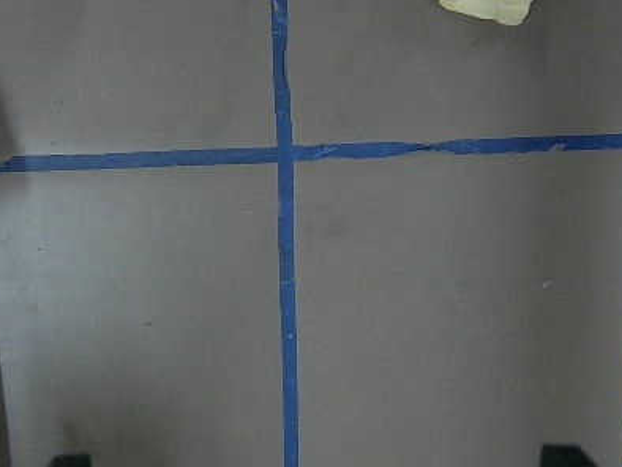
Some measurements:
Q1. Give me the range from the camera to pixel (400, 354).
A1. 50.4 cm.

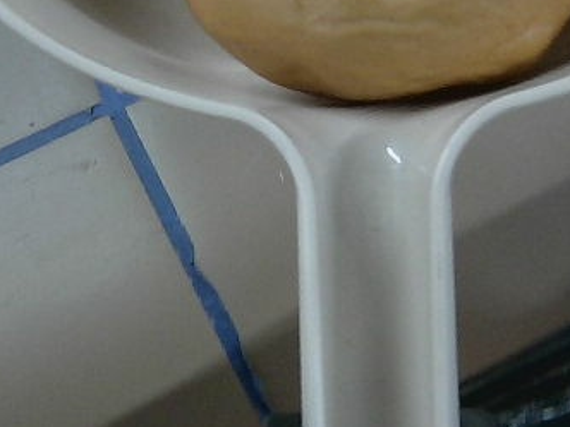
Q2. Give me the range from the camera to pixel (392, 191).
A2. 15.1 cm.

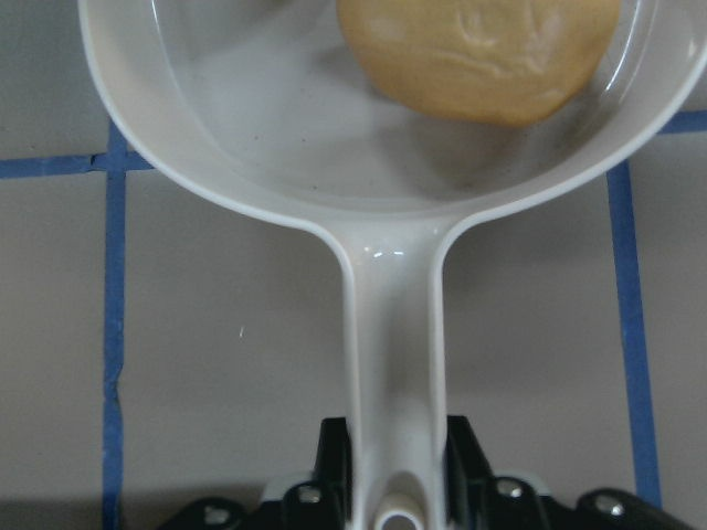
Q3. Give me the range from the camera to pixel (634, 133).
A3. 15.7 cm.

